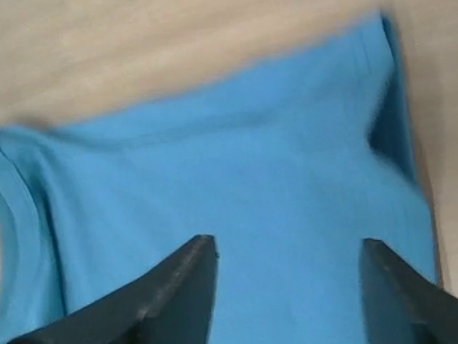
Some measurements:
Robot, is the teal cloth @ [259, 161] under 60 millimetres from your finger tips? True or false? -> False.
